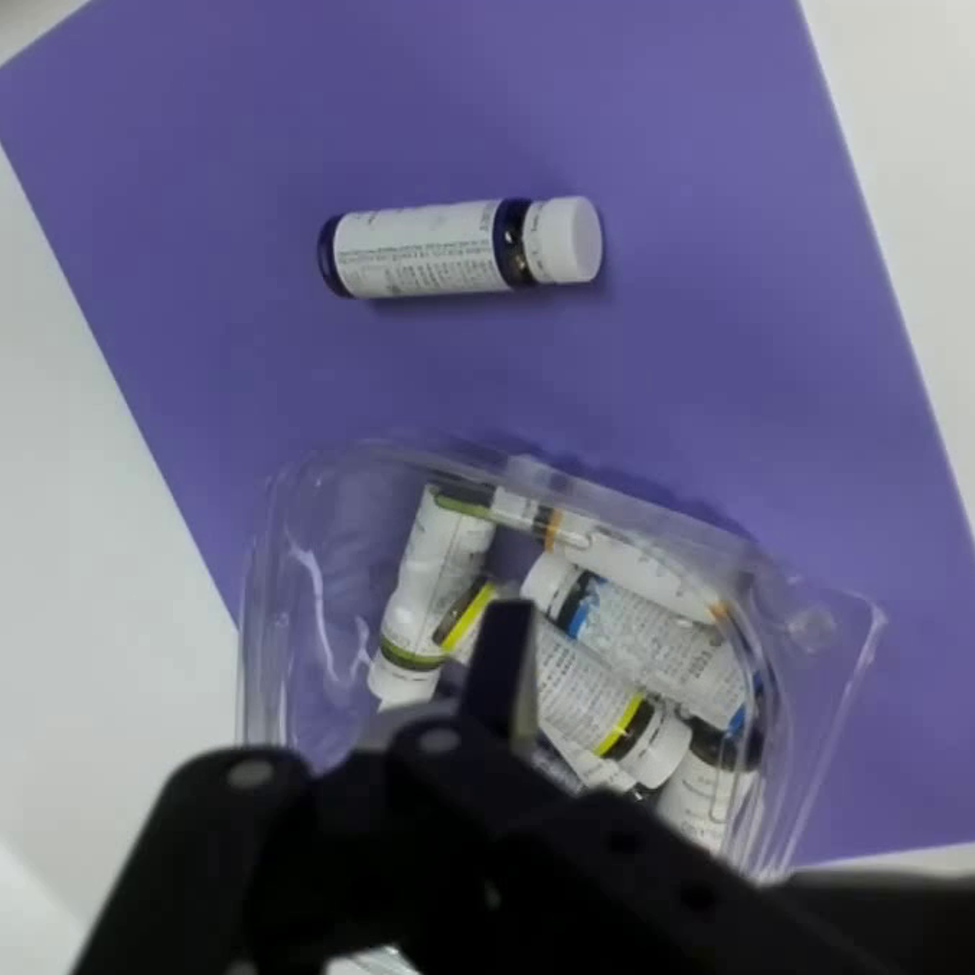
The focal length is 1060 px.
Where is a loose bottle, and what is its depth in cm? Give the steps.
Pixel: (427, 247)
Endpoints: (319, 257), (605, 239)
Size in pixels = √((605 − 319)² + (257 − 239)²) = 287 px
True size ≈ 8.2 cm
Depth = focal length × true size / size in pixels = 1060 × 8.2 / 287 = 30.3 cm
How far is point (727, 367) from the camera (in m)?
0.291
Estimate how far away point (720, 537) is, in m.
0.298
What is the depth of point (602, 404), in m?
0.308
